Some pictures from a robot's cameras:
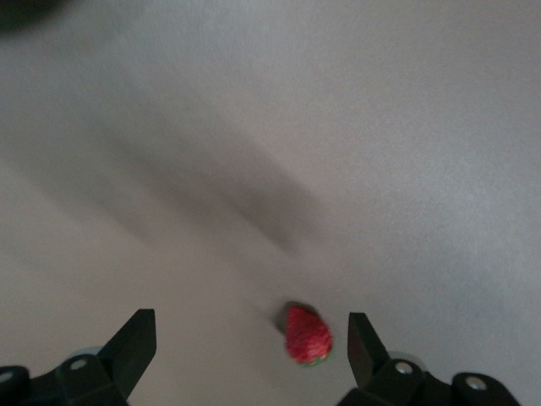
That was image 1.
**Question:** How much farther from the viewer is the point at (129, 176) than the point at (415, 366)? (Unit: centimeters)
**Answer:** 10.9 centimetres farther.

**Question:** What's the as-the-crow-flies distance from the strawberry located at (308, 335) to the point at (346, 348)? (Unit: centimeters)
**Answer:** It's about 4.2 centimetres.

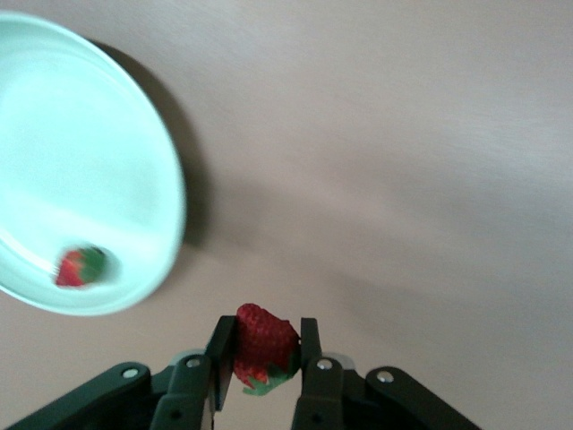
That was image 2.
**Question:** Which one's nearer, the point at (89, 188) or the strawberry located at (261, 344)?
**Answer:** Going with the strawberry located at (261, 344).

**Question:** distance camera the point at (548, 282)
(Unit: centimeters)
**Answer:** 23.0 centimetres.

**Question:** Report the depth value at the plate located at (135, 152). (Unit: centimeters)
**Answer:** Its depth is about 23.2 centimetres.

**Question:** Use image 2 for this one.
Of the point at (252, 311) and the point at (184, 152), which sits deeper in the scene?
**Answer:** The point at (184, 152).

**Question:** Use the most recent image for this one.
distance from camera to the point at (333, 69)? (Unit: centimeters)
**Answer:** Roughly 20.4 centimetres from the viewpoint.

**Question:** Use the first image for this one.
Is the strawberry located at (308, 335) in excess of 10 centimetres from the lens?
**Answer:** Yes

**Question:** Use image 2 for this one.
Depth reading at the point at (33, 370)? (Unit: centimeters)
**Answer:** 32.2 centimetres or so.

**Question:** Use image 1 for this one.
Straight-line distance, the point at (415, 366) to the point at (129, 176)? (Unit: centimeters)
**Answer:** roughly 19.1 centimetres

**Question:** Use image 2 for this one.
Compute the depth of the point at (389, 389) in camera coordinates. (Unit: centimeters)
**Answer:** It's roughly 10.3 centimetres from the lens.

